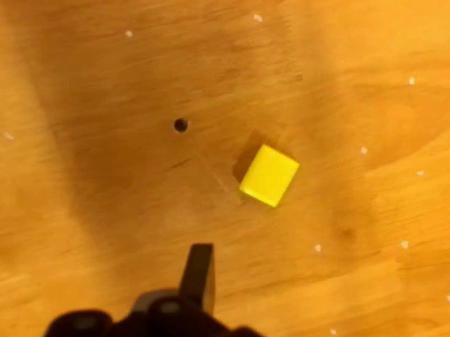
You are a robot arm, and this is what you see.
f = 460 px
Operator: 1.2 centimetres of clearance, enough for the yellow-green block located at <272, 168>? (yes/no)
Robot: no
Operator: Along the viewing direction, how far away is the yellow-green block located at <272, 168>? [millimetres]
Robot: Depth: 302 millimetres.
